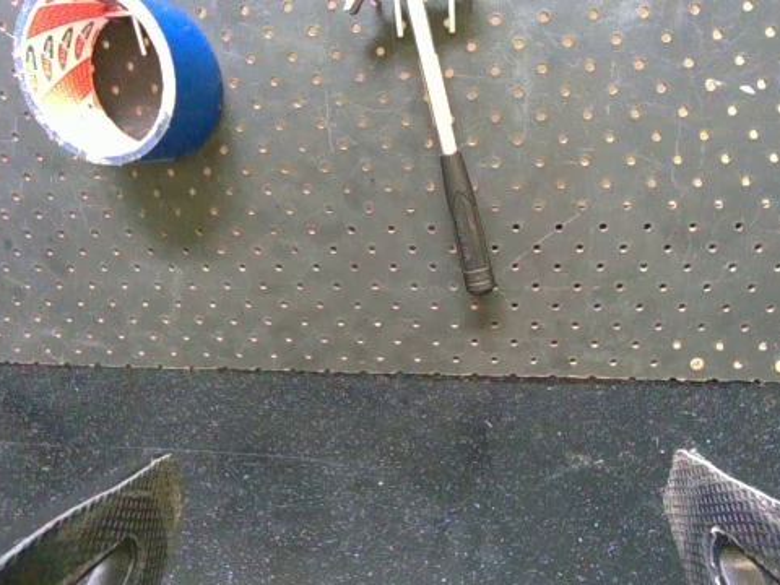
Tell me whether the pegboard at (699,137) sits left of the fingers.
no

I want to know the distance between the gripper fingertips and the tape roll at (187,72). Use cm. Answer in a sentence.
The gap is 27.5 cm.

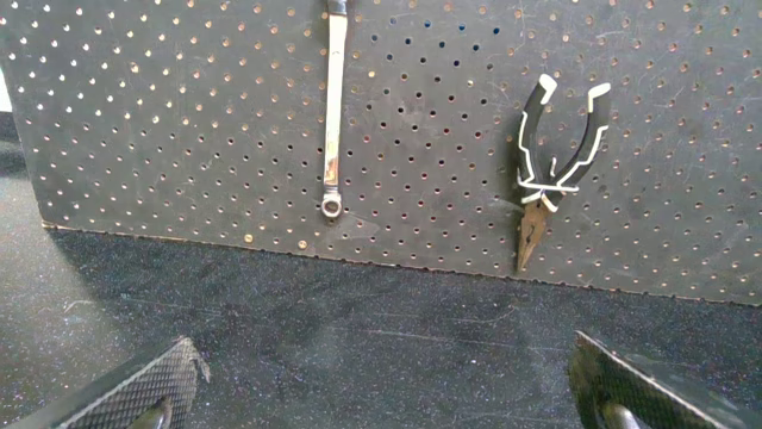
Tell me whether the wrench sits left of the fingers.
yes

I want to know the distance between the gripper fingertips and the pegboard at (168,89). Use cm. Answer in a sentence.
The gap is 31.4 cm.

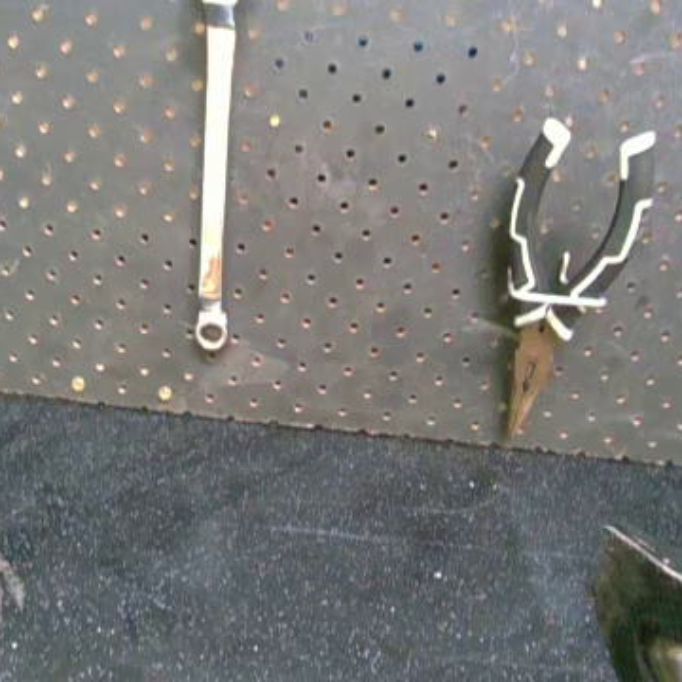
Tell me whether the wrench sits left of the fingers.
yes

